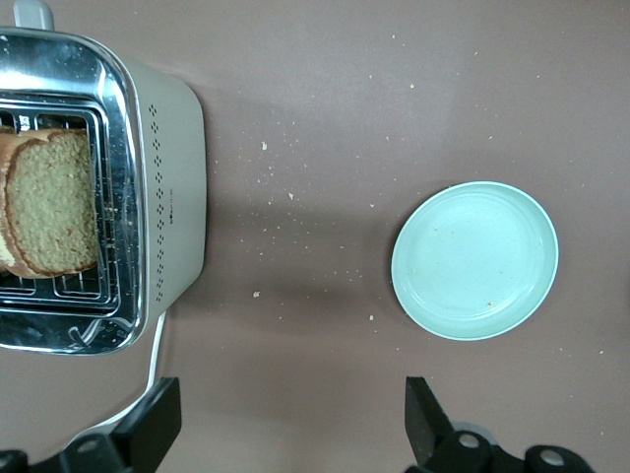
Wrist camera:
1. If the camera swivels sideways, in which direction, left or right, is the toaster lost before it is ever centred?
right
2. Is the toaster neither right of the centre nor in the exact middle of the photo?
yes
